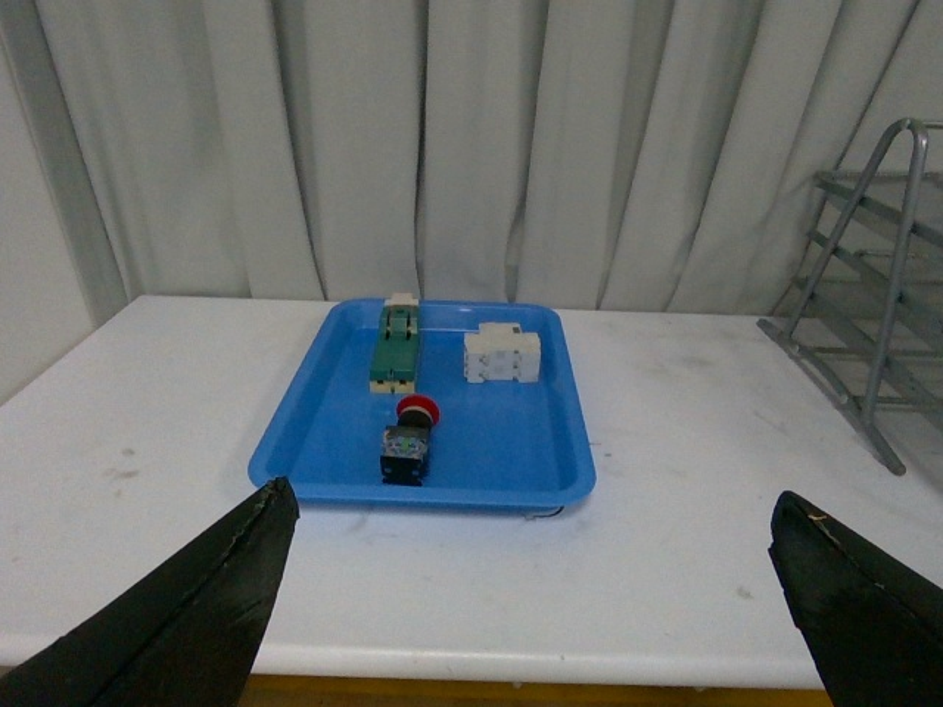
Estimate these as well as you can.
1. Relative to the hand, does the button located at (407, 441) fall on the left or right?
Left, as far as I can tell.
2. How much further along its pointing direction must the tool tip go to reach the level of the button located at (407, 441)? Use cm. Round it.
30 centimeters from the fingertips.
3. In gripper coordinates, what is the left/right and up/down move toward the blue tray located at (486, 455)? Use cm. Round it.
Go 1 centimeter right and 25 centimeters down.
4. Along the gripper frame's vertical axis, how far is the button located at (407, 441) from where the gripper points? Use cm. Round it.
It's 22 centimeters down.
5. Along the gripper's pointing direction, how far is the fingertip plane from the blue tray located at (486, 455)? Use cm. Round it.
Around 32 centimeters to go.
